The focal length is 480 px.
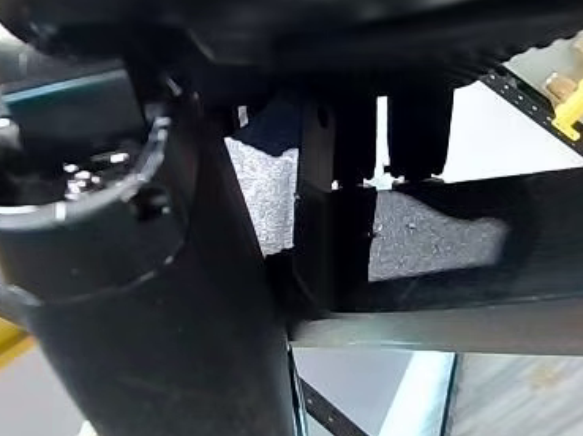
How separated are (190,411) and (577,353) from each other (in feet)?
0.26

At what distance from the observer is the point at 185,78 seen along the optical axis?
0.211 feet

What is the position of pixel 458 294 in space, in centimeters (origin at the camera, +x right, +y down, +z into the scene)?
(3.1, 1.4, 8.8)

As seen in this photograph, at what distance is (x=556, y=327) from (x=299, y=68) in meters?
0.07

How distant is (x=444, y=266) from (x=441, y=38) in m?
0.04

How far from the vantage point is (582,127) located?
140.2 cm

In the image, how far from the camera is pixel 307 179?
9.9cm

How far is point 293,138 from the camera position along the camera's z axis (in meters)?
0.10

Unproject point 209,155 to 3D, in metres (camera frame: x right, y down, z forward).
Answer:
(-0.011, -0.008, 0.061)

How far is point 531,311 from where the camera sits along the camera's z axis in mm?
87

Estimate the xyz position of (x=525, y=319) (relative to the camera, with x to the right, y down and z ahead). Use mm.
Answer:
(44, 19, 89)

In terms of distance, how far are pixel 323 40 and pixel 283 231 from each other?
4.0 cm

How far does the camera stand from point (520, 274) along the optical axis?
0.292 feet

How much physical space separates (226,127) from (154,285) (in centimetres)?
4.4

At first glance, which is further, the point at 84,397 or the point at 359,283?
the point at 359,283

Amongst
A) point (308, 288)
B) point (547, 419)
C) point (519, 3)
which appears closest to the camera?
point (519, 3)

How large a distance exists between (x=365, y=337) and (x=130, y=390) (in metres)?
0.05

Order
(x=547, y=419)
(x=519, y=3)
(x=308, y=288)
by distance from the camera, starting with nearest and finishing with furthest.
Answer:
1. (x=519, y=3)
2. (x=308, y=288)
3. (x=547, y=419)

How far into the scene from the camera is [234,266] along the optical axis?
6.5 cm

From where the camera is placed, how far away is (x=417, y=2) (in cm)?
5.6

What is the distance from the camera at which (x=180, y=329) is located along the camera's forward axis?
6.2 cm

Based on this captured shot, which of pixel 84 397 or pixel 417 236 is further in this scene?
pixel 417 236
